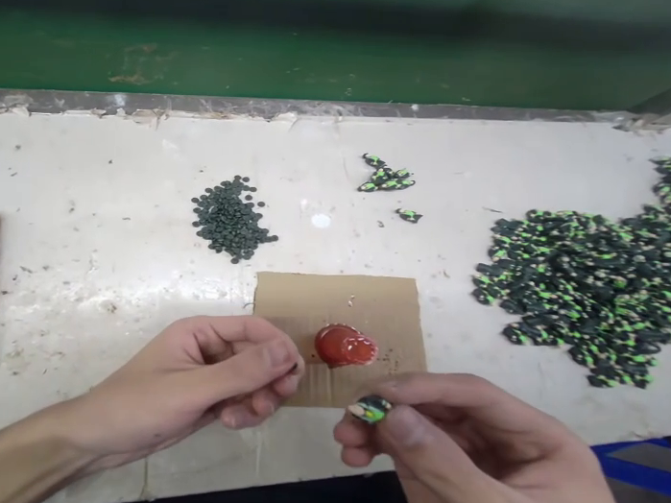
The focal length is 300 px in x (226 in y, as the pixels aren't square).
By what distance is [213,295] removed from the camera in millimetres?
228

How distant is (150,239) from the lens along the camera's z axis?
21.8 centimetres

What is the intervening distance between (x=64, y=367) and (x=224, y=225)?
0.187 m

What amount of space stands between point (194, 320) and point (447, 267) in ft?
0.806

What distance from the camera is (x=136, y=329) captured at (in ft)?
0.633

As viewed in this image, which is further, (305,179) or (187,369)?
(305,179)

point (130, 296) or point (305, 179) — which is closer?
point (130, 296)

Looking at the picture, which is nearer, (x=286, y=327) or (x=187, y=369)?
(x=187, y=369)

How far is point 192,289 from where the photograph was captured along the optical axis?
221mm

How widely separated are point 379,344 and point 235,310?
0.399 ft

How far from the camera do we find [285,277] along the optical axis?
0.840ft

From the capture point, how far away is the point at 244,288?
242mm

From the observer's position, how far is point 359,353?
22.8 centimetres

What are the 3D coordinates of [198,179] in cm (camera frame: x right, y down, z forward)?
(-12.2, -8.9, 25.5)

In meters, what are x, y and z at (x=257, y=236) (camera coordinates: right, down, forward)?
(-0.066, -0.017, 0.257)

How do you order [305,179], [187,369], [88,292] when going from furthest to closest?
[305,179] → [88,292] → [187,369]

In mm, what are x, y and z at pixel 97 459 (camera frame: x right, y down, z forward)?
(-108, 132, 115)

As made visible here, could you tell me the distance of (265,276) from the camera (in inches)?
9.85

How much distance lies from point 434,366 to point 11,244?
0.364 m

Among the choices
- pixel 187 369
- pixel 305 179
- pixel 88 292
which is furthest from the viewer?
pixel 305 179

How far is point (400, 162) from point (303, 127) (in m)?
0.110

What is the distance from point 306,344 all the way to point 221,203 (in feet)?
0.554

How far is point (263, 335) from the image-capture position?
16.0 cm
